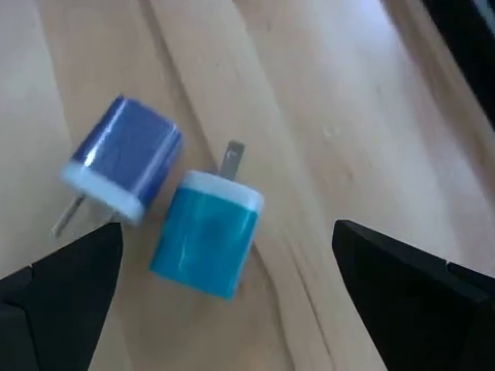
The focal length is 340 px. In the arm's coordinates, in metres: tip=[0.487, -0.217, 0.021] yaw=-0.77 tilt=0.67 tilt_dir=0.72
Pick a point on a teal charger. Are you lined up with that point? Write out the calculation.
Teal charger: at (207, 235)
Going straight down, the gripper lands at: (236, 239)
Gap right in the image: about -0.011 m
Gap up in the image: about 0.001 m
Image right, in the arm's axes = (cos(yaw), sin(yaw)) = (cos(-0.77), sin(-0.77)) = (0.718, -0.696)
Image up, in the arm's axes = (-sin(yaw), cos(yaw)) = (0.696, 0.718)
Move = gap right * image right + gap up * image up = -0.011 * (0.718, -0.696) + 0.001 * (0.696, 0.718) = (-0.007, 0.008) m
New position = tip + move = (0.487, -0.217) + (-0.007, 0.008) = (0.480, -0.209) m
Distance to move = sqrt((-0.007)^2 + 0.008^2) = 0.011 m
Lined up (within 0.02 m)? 0.011 < 0.02, so yes
